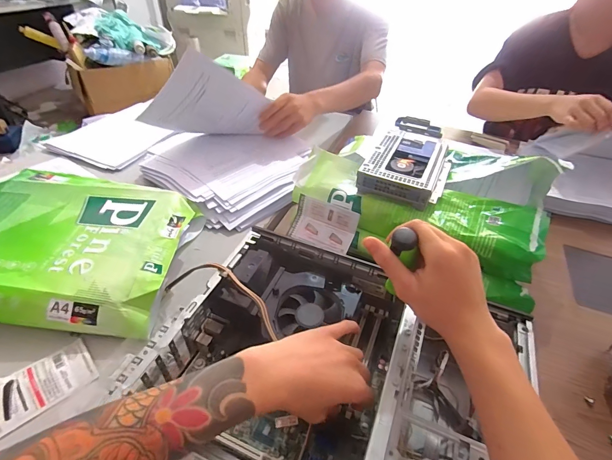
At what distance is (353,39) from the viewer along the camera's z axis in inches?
42.62

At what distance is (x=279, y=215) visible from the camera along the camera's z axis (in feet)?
2.170

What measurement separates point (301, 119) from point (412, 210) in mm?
377

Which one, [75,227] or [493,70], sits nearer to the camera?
[75,227]

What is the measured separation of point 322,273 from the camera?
0.463 meters

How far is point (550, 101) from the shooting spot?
30.44 inches

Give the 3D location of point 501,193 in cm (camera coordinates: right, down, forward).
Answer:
(32.3, -6.1, 55.9)

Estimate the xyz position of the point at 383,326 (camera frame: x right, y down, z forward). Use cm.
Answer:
(10.8, 13.2, 46.8)

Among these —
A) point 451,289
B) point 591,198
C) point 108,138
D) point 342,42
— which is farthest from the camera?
point 342,42

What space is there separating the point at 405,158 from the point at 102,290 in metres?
0.483

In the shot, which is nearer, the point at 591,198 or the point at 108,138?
the point at 591,198

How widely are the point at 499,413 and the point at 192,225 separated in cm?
52.3

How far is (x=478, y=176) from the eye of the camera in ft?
1.848

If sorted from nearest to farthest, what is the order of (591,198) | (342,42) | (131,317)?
(131,317)
(591,198)
(342,42)

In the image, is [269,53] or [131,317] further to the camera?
[269,53]

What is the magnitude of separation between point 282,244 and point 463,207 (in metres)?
0.280

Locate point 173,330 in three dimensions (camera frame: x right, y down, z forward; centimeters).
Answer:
(-14.0, 10.6, 36.5)

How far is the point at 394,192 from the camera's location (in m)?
0.517

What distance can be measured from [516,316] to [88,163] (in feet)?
2.891

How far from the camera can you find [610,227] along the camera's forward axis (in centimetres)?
77.5

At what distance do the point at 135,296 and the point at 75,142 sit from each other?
648 millimetres

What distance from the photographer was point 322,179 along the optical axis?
57.6 centimetres

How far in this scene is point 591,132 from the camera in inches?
28.35
